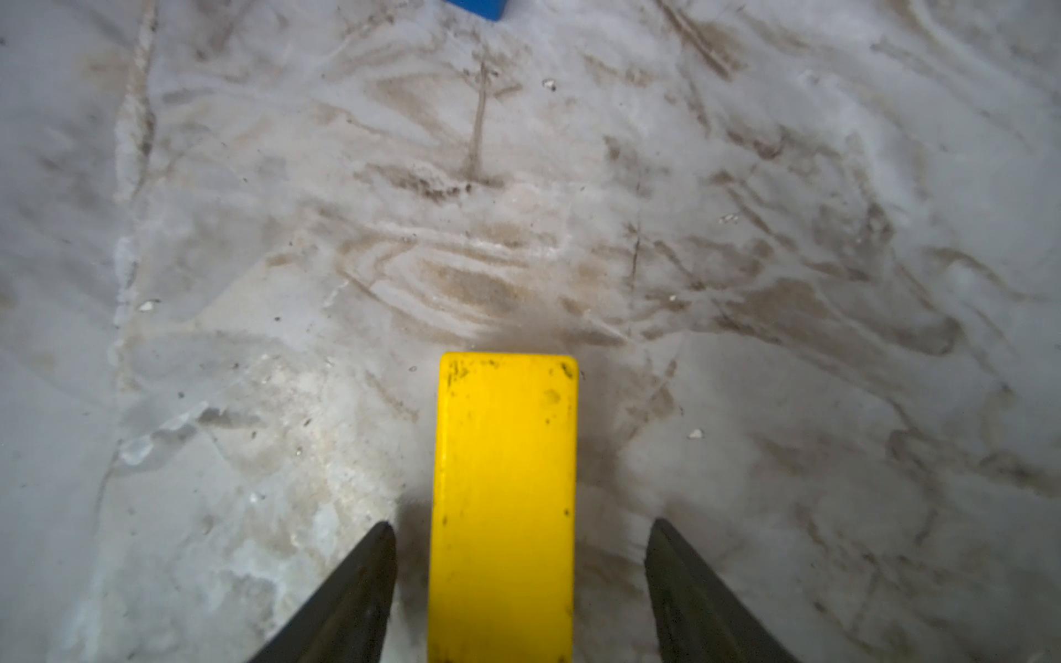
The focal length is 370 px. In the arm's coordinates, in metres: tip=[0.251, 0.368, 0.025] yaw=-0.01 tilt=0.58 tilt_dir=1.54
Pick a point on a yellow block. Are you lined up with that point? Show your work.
Yellow block: pixel (504, 459)
Where the gripper would land: (518, 540)
Gap right in the image: about -0.002 m
Gap up in the image: about 0.022 m
Image right, in the arm's axes = (cos(yaw), sin(yaw)) = (cos(-0.01), sin(-0.01)) = (1.000, -0.010)
Image up, in the arm's axes = (-sin(yaw), cos(yaw)) = (0.010, 1.000)
Move = gap right * image right + gap up * image up = -0.002 * (1.000, -0.010) + 0.022 * (0.010, 1.000) = (-0.002, 0.022) m
Target = tip + move = (0.251, 0.368) + (-0.002, 0.022) = (0.249, 0.390) m
Length of the move = sqrt((-0.002)^2 + 0.022^2) = 0.022 m
Lined up (within 0.02 m)? 0.022 >= 0.02, so no
